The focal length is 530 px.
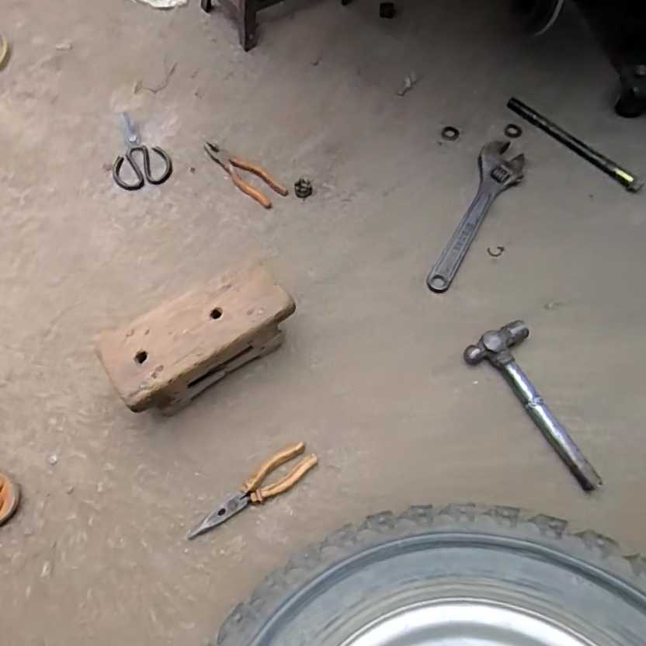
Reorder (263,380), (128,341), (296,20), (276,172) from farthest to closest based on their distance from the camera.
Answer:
(296,20) > (276,172) > (263,380) > (128,341)

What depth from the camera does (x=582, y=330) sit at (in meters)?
0.815

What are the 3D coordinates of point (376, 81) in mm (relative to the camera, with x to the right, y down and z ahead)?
(108, -484, 1067)

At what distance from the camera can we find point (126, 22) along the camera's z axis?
1.171 m

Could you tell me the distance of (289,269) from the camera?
871mm

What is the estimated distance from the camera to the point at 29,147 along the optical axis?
39.17 inches

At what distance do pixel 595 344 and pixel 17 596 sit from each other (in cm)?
86.6

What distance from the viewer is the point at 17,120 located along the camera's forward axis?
1.007 m

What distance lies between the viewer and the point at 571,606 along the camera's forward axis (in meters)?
0.492

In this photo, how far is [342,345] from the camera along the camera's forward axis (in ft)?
2.656

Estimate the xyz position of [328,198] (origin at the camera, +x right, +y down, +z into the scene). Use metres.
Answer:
(0.010, -0.220, 0.940)

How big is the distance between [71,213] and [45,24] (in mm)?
507

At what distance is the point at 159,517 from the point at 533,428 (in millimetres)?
532

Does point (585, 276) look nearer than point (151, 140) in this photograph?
Yes

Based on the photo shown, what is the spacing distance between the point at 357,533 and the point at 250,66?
931 millimetres

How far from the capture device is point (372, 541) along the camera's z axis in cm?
58.4

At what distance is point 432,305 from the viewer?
0.841 m

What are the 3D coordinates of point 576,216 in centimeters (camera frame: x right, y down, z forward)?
(43.3, -18.2, 90.8)

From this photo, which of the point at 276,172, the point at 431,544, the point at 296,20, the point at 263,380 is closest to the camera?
the point at 431,544

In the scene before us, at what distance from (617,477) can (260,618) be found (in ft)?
1.678

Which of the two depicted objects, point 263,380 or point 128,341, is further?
point 263,380

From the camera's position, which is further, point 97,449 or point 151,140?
point 151,140

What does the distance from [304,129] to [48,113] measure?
49.3 centimetres
